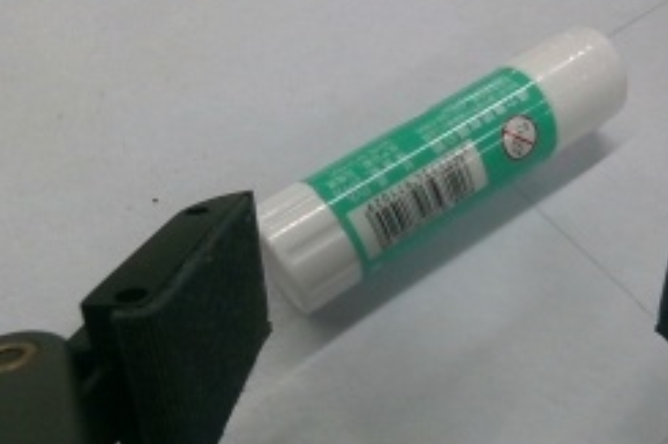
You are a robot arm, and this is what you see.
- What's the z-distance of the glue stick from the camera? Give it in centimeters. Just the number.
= 12
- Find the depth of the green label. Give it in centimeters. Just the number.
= 13
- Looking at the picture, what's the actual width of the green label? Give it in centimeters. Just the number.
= 2
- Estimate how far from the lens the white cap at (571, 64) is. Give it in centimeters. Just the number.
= 14
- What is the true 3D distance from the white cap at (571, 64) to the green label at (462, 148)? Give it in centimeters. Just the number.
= 4
